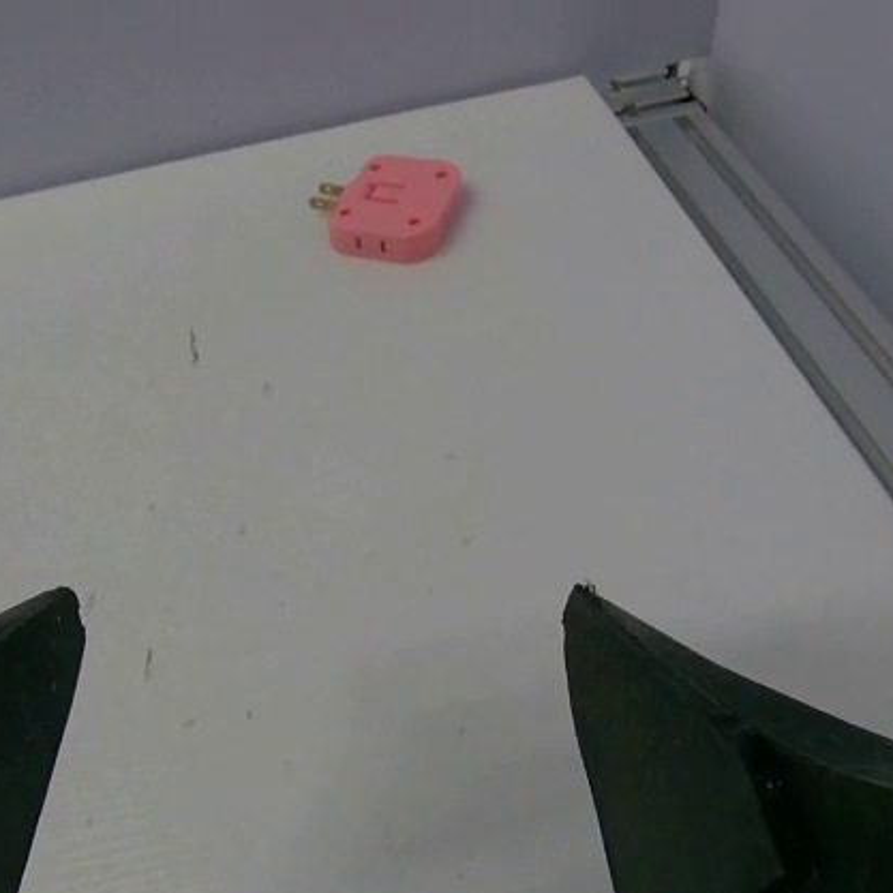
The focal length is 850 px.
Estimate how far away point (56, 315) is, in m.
0.416
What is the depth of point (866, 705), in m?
0.254
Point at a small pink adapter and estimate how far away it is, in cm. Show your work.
Location: (399, 204)
Edge pixels: (311, 202), (454, 213)
Size in the image = sqrt((454 - 311)**2 + (213 - 202)**2) = 143 px
True size ~ 7.5 cm
Distance from the camera = focal length * true size / size in the image = 850 * 7.5 / 143 = 44.6 cm
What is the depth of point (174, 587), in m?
0.310
